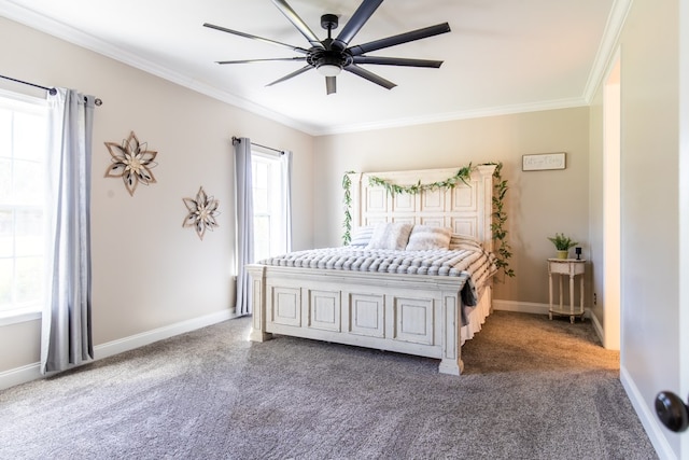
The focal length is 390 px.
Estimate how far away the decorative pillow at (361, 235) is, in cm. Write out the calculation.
Endpoints: (350, 234), (372, 234)
True size: about 28.5 cm
Apparent size = 372 - 350 = 22 px
Depth = focal length * true size / apparent size = 390 * 28.5 / 22 = 505.2 cm
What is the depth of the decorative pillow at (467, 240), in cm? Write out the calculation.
Endpoints: (449, 246), (484, 248)
True size: about 41.1 cm
Apparent size = sqrt((484 - 449)^2 + (248 - 246)^2) = 35 px
Depth = focal length * true size / apparent size = 390 * 41.1 / 35 = 458.0 cm
